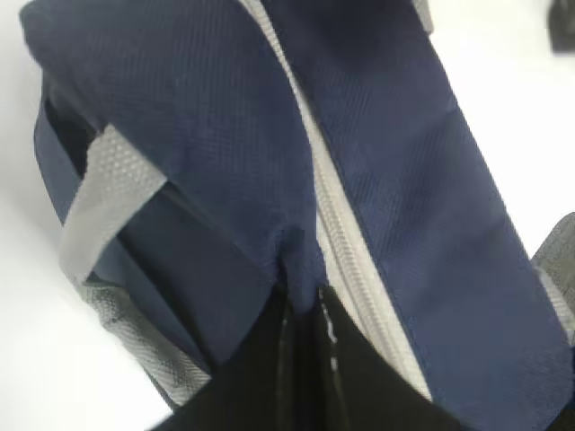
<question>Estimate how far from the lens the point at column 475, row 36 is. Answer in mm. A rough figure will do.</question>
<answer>406 mm.</answer>
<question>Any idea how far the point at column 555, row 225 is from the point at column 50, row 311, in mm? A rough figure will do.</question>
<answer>434 mm.</answer>
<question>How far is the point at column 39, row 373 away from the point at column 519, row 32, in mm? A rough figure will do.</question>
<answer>489 mm.</answer>
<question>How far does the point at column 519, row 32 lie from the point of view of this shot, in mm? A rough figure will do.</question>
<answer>421 mm.</answer>
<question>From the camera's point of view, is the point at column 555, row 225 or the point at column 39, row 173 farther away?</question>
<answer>The point at column 555, row 225.</answer>
